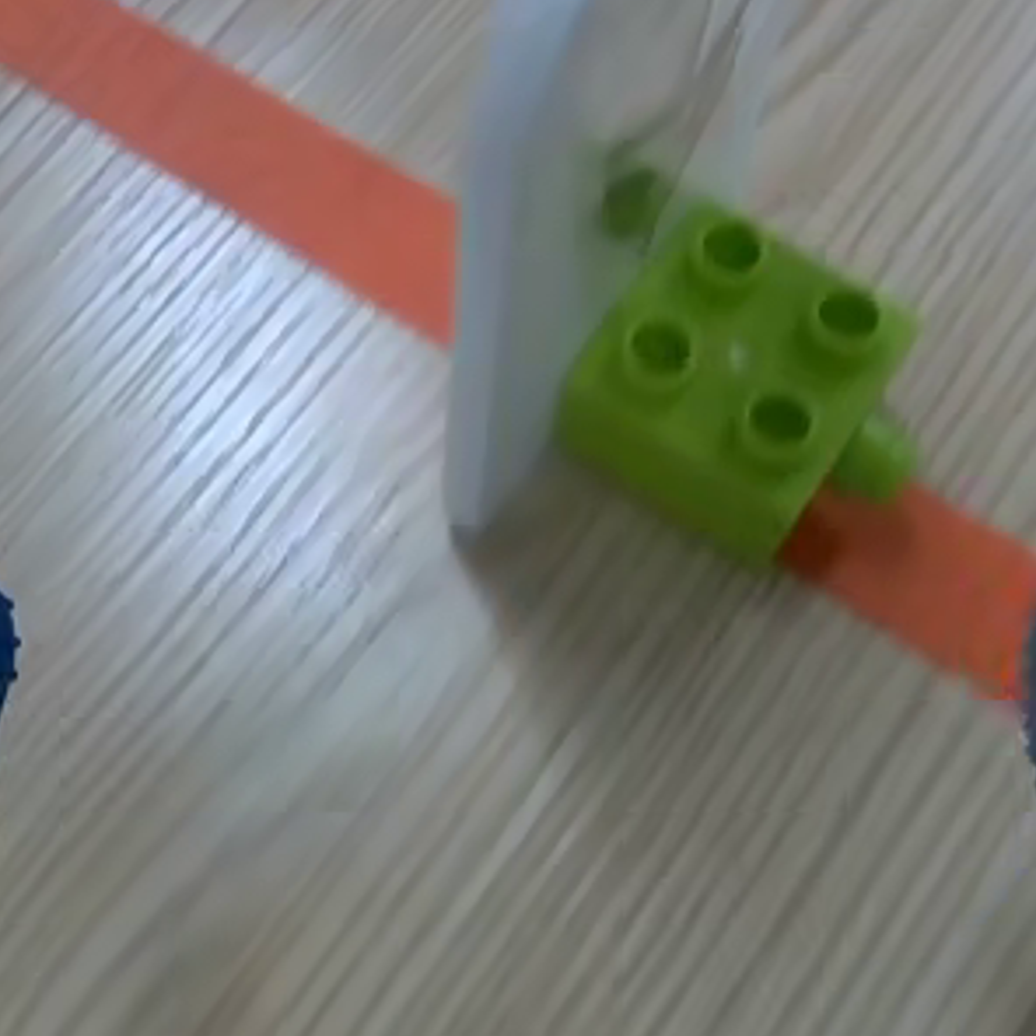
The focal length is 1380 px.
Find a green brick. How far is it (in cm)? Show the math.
Position in the image: (722, 393)
Endpoints: (679, 523), (830, 271)
Span in the image = sqrt((830 - 679)**2 + (523 - 271)**2) = 294 px
Physical span ~ 3.6 cm
Distance = focal length * physical span / span in the image = 1380 * 3.6 / 294 = 16.9 cm
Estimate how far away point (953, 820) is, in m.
0.17
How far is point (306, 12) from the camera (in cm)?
21.2
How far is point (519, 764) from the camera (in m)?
0.17
